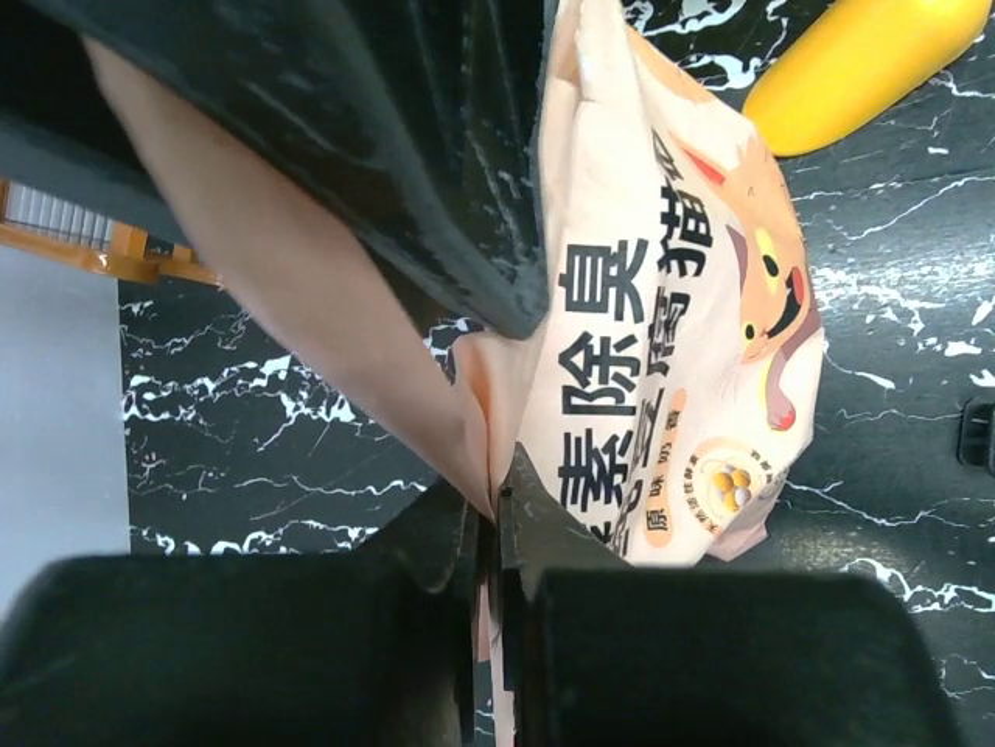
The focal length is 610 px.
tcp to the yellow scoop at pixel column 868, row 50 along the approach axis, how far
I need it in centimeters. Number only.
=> 22.3
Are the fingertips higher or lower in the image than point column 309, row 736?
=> higher
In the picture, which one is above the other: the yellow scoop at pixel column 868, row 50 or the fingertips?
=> the yellow scoop at pixel column 868, row 50
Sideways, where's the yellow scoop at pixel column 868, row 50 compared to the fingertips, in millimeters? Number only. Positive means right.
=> +176
